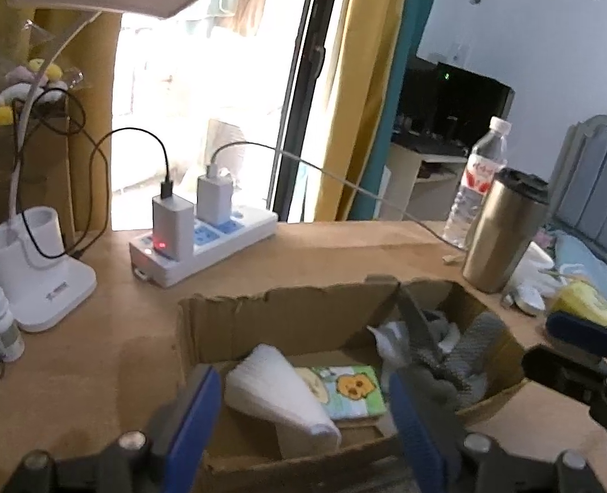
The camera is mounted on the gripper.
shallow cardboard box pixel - [270, 312]
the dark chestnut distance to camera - Can't see any dark chestnut
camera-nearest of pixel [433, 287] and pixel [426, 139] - Pixel [433, 287]
